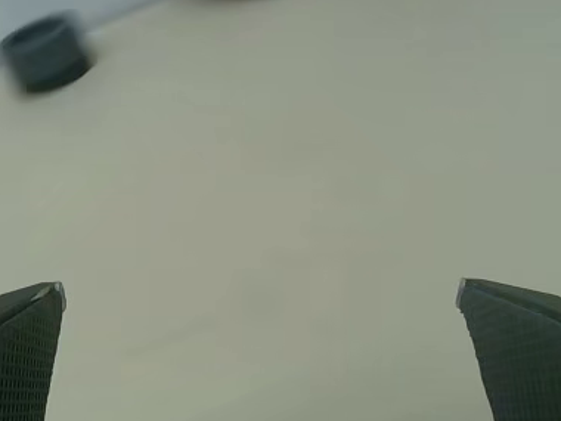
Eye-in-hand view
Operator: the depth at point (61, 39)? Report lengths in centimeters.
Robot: 40 centimeters
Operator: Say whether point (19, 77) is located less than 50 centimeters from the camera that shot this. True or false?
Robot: True
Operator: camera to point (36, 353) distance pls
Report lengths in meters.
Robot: 0.08 meters
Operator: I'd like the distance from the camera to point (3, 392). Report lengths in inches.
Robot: 3 inches
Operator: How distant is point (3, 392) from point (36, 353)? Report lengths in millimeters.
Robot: 14 millimeters
